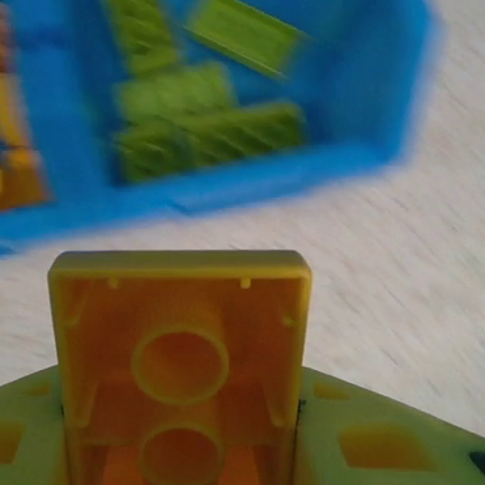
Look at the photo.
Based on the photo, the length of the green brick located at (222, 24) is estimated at 0.06 m.
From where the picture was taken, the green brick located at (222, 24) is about 0.30 m away.
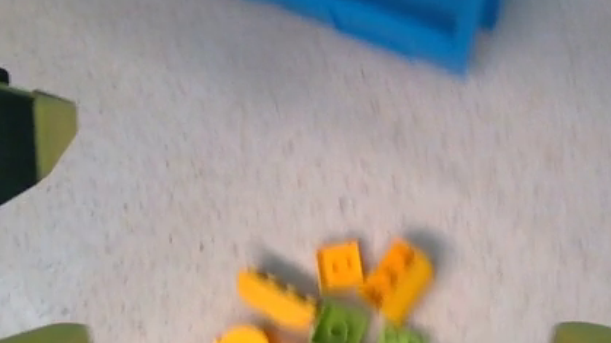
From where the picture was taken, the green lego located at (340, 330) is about 0.38 m away.
